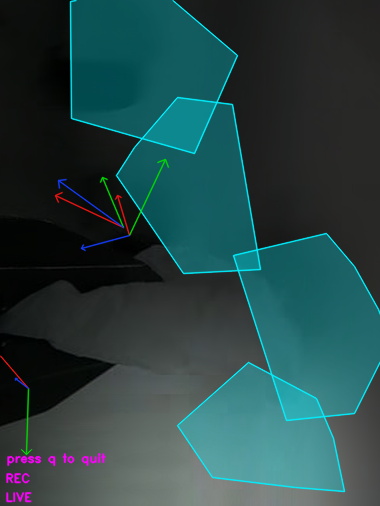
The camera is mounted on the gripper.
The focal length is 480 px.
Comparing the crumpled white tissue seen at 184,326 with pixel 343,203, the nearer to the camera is the crumpled white tissue seen at 184,326.
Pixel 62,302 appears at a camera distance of 0.071 meters.
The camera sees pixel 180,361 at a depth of 0.077 meters.
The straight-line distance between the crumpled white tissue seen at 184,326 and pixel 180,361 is 0.006 meters.
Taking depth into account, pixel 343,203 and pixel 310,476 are 0.130 meters apart.
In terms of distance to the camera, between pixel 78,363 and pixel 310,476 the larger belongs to pixel 310,476.
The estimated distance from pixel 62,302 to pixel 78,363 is 0.011 meters.
